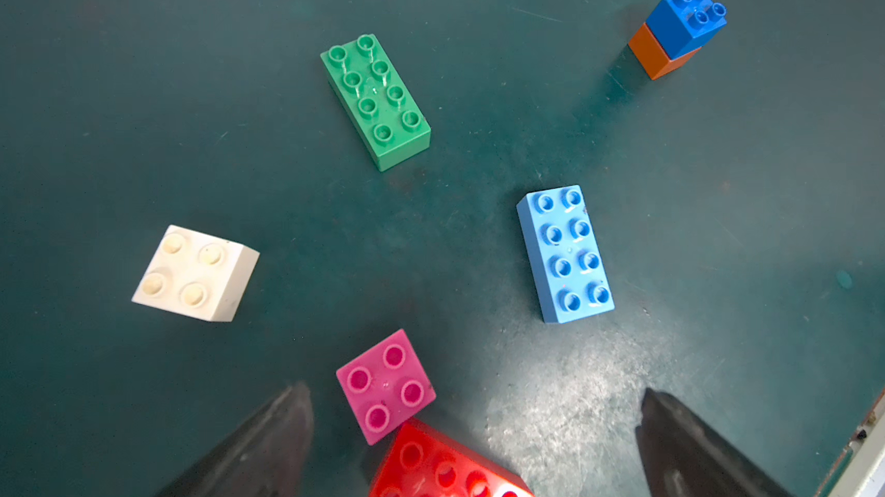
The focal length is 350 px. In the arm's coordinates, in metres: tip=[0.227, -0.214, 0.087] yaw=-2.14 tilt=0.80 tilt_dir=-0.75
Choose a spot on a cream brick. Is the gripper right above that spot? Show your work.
Cream brick: at (196, 272)
Spot straight below the gripper: (448, 381)
Error right in the image ≈ -0.108 m
Error up in the image ≈ 0.044 m
Image right, in the arm's axes = (cos(yaw), sin(yaw)) = (cos(-2.14), sin(-2.14)) = (-0.539, -0.842)
Image up, in the arm's axes = (-sin(yaw), cos(yaw)) = (0.842, -0.539)
Move = error right × image right + error up × image up = -0.108 × (-0.539, -0.842) + 0.044 × (0.842, -0.539) = (0.095, 0.067) m
Target = tip + move = (0.227, -0.214) + (0.095, 0.067) = (0.322, -0.147) m
Length of the move = √(0.095² + 0.067²) = 0.116 m
Lined up (within 0.02 m)? 0.116 ≥ 0.02, so no
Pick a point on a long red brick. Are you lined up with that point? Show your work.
Long red brick: at (446, 484)
Spot straight below the gripper: (448, 381)
Error right in the image ≈ -0.003 m
Error up in the image ≈ -0.033 m
Image right, in the arm's axes = (cos(yaw), sin(yaw)) = (cos(-2.14), sin(-2.14)) = (-0.539, -0.842)
Image up, in the arm's axes = (-sin(yaw), cos(yaw)) = (0.842, -0.539)
Move = error right × image right + error up × image up = -0.003 × (-0.539, -0.842) + (-0.033) × (0.842, -0.539) = (-0.026, 0.020) m
Target = tip + move = (0.227, -0.214) + (-0.026, 0.020) = (0.201, -0.194) m
Length of the move = √((-0.026)² + 0.020²) = 0.033 m
Lined up (within 0.02 m)? 0.033 ≥ 0.02, so no
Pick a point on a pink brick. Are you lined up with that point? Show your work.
Pink brick: at (386, 385)
Spot straight below the gripper: (448, 381)
Error right in the image ≈ -0.028 m
Error up in the image ≈ 0.001 m
Image right, in the arm's axes = (cos(yaw), sin(yaw)) = (cos(-2.14), sin(-2.14)) = (-0.539, -0.842)
Image up, in the arm's axes = (-sin(yaw), cos(yaw)) = (0.842, -0.539)
Move = error right × image right + error up × image up = -0.028 × (-0.539, -0.842) + 0.001 × (0.842, -0.539) = (0.016, 0.023) m
Target = tip + move = (0.227, -0.214) + (0.016, 0.023) = (0.243, -0.191) m
Length of the move = √(0.016² + 0.023²) = 0.028 m
Lined up (within 0.02 m)? 0.028 ≥ 0.02, so no
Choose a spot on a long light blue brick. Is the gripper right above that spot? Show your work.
Long light blue brick: at (565, 253)
Spot straight below the gripper: (448, 381)
Error right in the image ≈ 0.055 m
Error up in the image ≈ 0.057 m
Image right, in the arm's axes = (cos(yaw), sin(yaw)) = (cos(-2.14), sin(-2.14)) = (-0.539, -0.842)
Image up, in the arm's axes = (-sin(yaw), cos(yaw)) = (0.842, -0.539)
Move = error right × image right + error up × image up = 0.055 × (-0.539, -0.842) + 0.057 × (0.842, -0.539) = (0.018, -0.077) m
Target = tip + move = (0.227, -0.214) + (0.018, -0.077) = (0.245, -0.291) m
Length of the move = √(0.018² + (-0.077)²) = 0.079 m
Lined up (within 0.02 m)? 0.079 ≥ 0.02, so no
